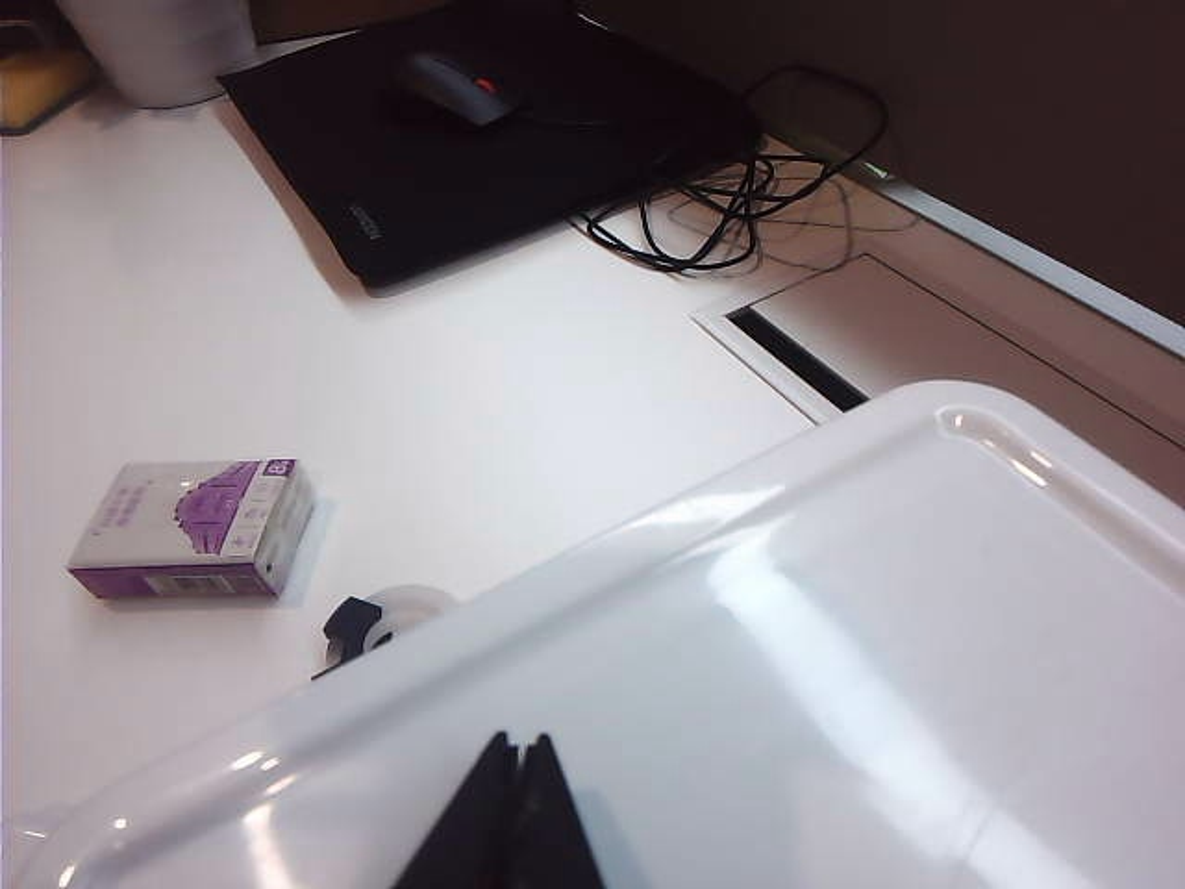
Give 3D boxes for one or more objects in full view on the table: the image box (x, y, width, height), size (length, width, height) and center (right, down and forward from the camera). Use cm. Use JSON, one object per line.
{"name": "white tape roll", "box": [363, 585, 94, 67], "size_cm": [3.5, 2.7, 1.6], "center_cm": [-7.3, 6.3, 31.9]}
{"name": "white purple box", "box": [69, 459, 244, 139], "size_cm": [7.5, 5.2, 2.9], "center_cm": [-15.8, 3.7, 34.6]}

